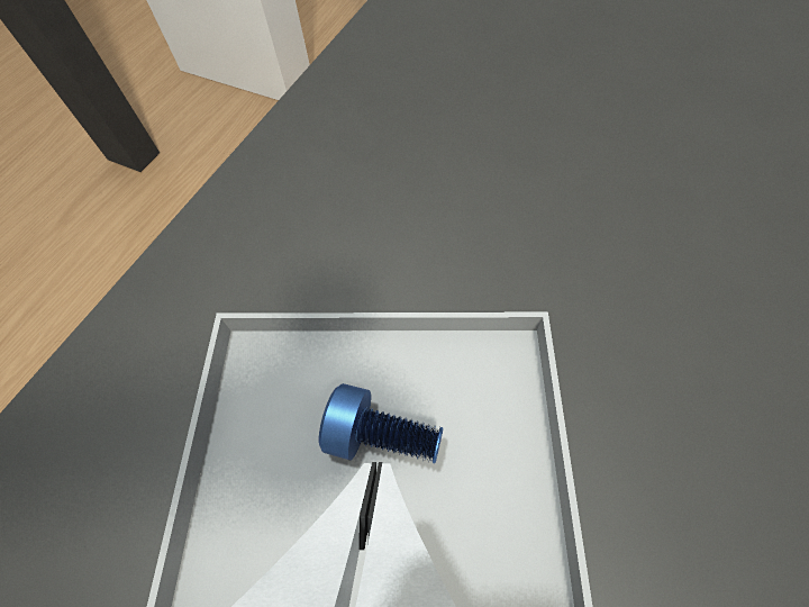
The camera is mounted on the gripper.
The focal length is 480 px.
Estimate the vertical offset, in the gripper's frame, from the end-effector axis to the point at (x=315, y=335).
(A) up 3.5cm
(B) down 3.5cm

(A) up 3.5cm

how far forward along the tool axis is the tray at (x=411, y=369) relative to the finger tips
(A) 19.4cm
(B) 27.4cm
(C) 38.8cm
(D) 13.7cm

(D) 13.7cm

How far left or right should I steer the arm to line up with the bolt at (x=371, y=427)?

left 0.9cm

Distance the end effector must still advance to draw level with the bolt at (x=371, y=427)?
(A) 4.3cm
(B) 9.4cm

(B) 9.4cm

